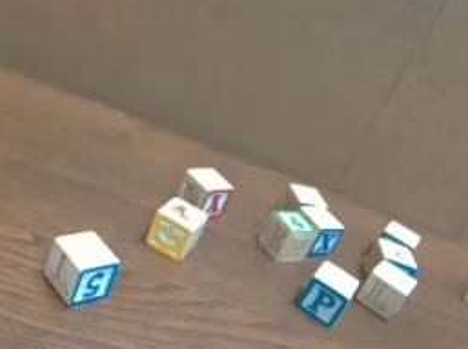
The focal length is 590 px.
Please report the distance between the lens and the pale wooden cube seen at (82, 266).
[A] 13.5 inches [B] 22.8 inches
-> A
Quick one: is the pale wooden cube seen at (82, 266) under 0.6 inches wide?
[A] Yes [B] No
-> B
